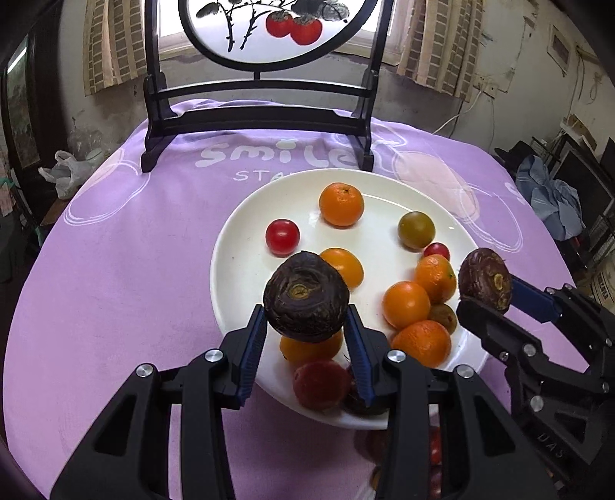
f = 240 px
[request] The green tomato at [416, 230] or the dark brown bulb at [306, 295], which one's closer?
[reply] The dark brown bulb, I think.
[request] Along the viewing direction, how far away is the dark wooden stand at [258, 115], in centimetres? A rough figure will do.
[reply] Approximately 32 cm.
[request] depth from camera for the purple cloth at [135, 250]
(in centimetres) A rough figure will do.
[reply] Its depth is about 20 cm.
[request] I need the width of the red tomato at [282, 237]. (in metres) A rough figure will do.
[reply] Approximately 0.03 m.
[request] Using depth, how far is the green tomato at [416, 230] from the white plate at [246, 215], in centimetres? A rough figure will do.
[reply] Close to 16 cm.
